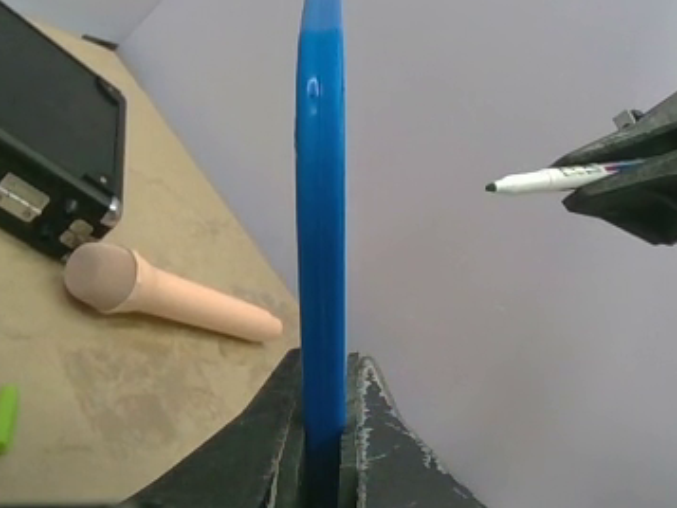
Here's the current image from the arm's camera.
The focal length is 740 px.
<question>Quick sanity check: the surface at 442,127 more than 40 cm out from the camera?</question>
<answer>yes</answer>
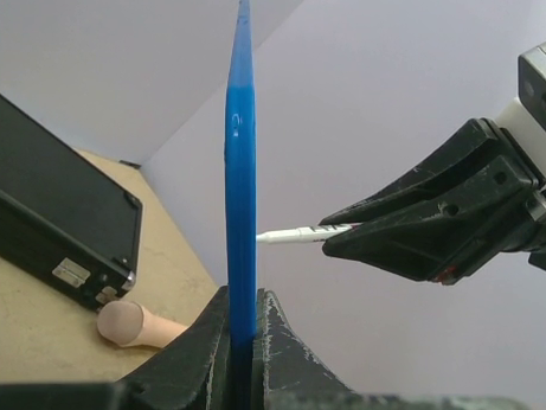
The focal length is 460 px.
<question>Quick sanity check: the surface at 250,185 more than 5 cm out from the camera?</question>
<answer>yes</answer>
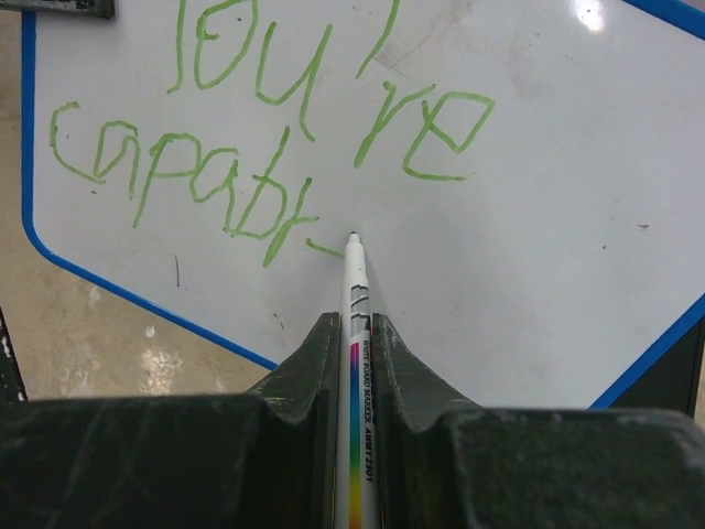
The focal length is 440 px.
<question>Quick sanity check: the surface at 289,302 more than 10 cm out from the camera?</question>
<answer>yes</answer>
